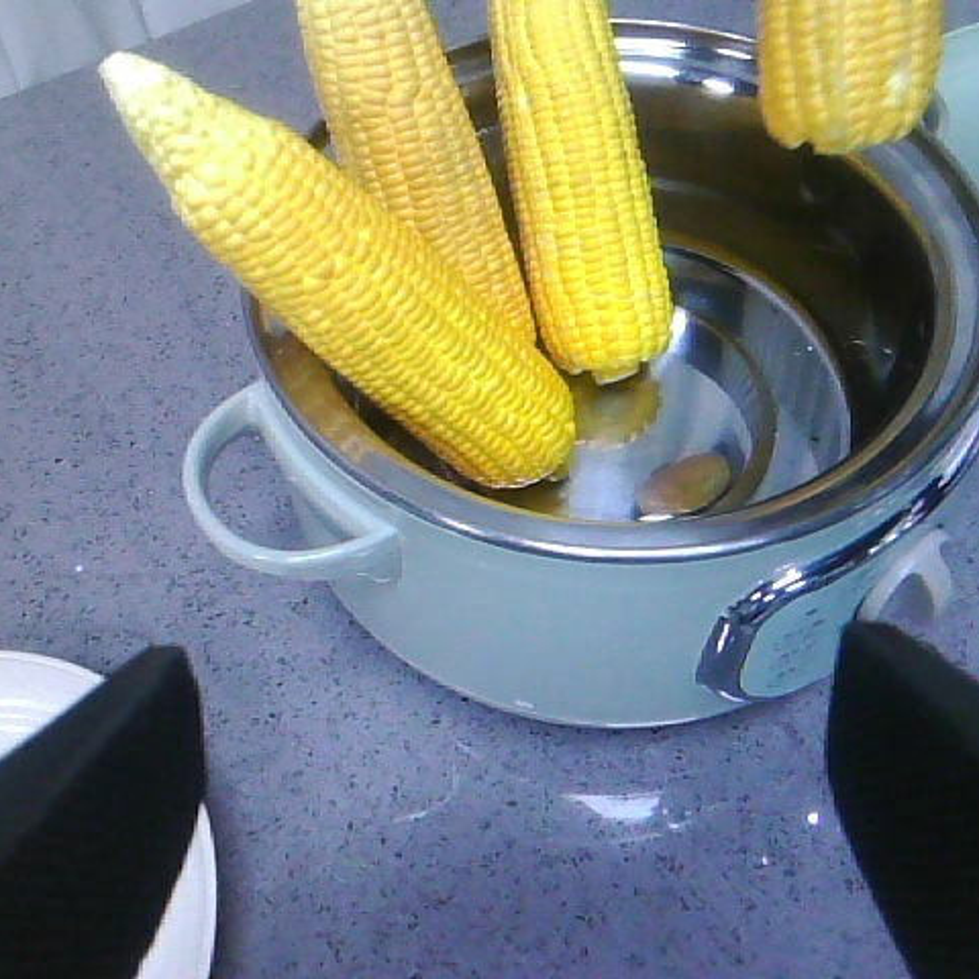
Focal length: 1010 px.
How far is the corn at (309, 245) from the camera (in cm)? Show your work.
Real size ≈ 18.1 cm
Endpoints: (102, 67), (564, 463)
Size in pixels = √((564 − 102)² + (463 − 67)²) = 608 px
Distance = focal length × real size ÷ size in pixels = 1010 × 18.1 ÷ 608 = 30.1 cm
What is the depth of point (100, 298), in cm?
50.3
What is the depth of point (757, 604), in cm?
27.6
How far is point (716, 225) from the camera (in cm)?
41.9
